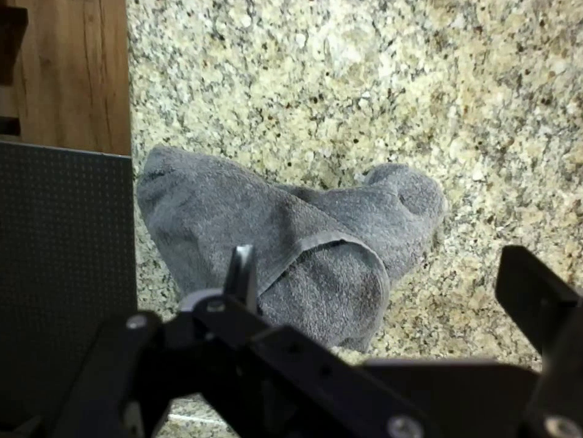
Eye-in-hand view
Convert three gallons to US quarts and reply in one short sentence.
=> Three gallons equal 12 US quarts.
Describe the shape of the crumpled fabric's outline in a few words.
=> Irregular, roughly triangular
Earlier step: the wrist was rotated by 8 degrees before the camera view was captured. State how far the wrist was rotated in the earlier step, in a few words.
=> 8 degrees
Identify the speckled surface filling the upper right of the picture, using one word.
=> Countertop
From where the camera stands, is the surface at (312, 361) or the surface at (464, 26) closer?
=> The surface at (312, 361).
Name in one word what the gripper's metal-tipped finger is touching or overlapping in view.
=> Towel
Out of the surface at (571, 237) and the grey towel at (245, 213), which is closer in?
=> The grey towel at (245, 213).
